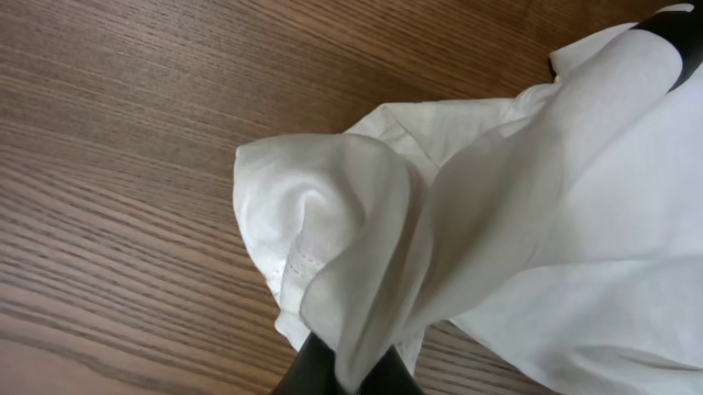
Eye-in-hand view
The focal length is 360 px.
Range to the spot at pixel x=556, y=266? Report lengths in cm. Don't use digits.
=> Twenty-four centimetres
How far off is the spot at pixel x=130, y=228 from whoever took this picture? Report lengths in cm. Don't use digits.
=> Twenty-one centimetres
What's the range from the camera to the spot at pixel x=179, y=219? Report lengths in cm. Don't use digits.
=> Twenty-one centimetres
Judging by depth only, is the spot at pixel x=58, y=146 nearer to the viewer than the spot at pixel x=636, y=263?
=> Yes
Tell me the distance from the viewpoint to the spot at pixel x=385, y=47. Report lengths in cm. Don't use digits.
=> Twenty centimetres
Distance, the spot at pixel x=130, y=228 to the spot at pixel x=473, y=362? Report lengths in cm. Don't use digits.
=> Twenty-four centimetres
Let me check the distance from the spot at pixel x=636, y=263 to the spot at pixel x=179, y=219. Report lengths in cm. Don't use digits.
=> Thirty centimetres
